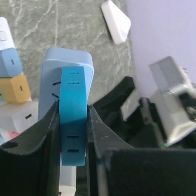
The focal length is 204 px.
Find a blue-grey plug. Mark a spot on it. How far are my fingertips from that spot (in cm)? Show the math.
Where the fingertips would meet: pixel (76, 108), depth ≈ 14.9 cm
Blue-grey plug: pixel (4, 62), depth ≈ 29.7 cm
Ahead = object depth - fingertip depth = 29.7 - 14.9 = 14.8 cm
Right of the fingertips ≈ -11.0 cm
Down from the fingertips ≈ -5.0 cm
Total distance = √(ahead² + right² + down²) = √(14.8² + (-11.0)² + (-5.0)²) = 19.1 cm
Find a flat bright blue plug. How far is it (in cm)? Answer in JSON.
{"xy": [73, 114], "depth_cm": 12.0}
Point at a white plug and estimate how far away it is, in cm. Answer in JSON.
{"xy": [17, 116], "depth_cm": 29.6}
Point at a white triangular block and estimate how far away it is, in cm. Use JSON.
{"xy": [116, 21], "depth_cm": 61.9}
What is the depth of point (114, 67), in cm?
69.0
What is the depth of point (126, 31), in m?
0.66
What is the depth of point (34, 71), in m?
0.43
